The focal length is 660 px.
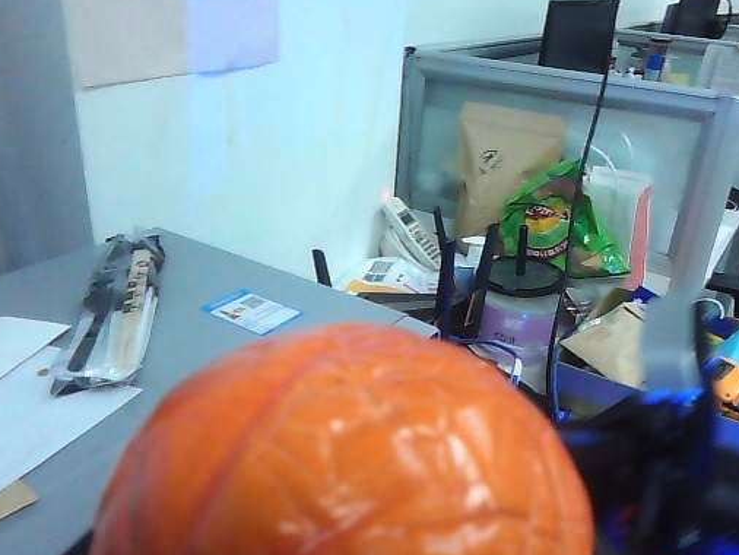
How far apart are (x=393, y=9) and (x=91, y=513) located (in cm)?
92.6

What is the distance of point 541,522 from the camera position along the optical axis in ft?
0.245

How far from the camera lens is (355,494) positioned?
67 millimetres

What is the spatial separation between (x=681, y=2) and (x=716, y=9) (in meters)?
0.223

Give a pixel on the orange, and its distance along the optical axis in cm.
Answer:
(346, 475), 6.8 cm

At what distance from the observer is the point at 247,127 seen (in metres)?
0.867

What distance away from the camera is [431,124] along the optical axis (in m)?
1.333

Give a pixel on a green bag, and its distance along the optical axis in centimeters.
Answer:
(551,227), 103.3 centimeters

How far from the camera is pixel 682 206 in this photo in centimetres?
106.5

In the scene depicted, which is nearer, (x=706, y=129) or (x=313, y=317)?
(x=313, y=317)

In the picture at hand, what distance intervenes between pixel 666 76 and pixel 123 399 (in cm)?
211.9

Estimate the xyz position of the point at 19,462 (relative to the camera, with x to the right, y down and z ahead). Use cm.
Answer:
(-17.4, 9.2, 34.6)

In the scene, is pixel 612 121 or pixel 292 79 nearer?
pixel 292 79

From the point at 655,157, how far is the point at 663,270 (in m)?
0.197

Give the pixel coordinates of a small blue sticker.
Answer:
(253,310)

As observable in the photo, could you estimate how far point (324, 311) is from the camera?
509 millimetres

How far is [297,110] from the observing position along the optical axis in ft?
3.074

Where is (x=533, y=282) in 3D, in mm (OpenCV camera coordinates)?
(250, 8, 994)

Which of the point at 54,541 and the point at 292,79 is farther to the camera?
the point at 292,79

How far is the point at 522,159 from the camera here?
3.623 ft
